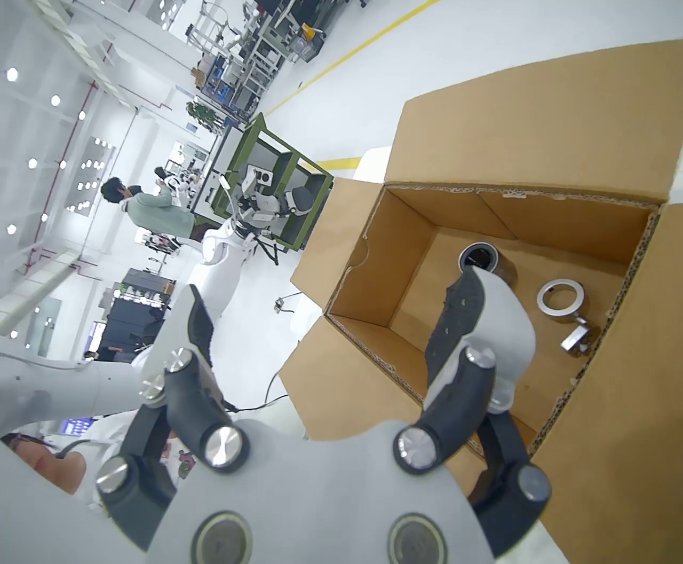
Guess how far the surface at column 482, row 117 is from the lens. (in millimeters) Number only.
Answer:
262
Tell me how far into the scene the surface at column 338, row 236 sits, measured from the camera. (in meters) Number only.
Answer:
0.444
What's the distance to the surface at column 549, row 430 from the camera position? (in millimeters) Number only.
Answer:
172
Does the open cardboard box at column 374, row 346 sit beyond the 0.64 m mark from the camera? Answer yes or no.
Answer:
No
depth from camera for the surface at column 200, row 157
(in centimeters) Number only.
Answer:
532.0
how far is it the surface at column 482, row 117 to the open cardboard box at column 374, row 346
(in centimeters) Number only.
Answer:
30.5
